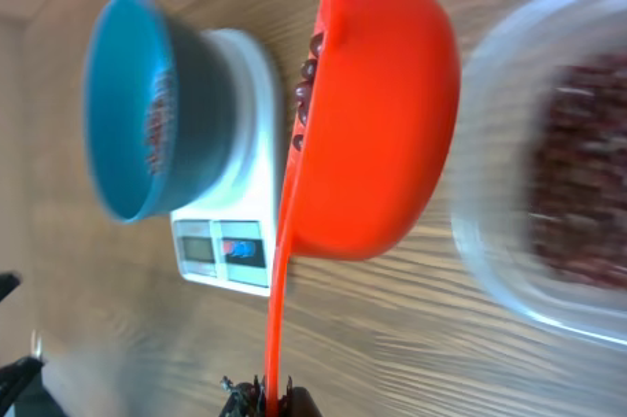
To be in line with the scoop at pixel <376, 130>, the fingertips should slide 1.9 cm right.
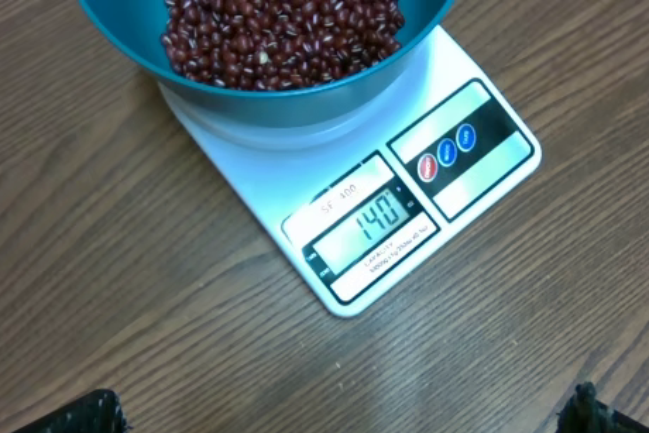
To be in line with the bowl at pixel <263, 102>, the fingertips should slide 3.2 cm left.
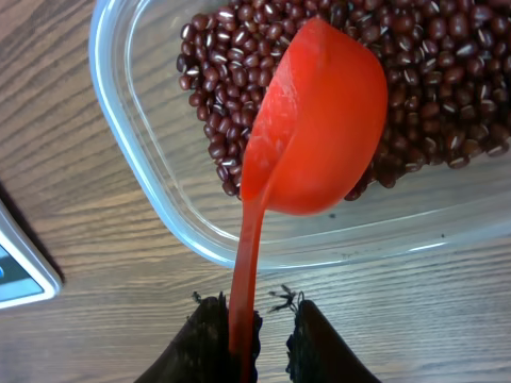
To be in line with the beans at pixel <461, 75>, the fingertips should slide 7.2 cm right.
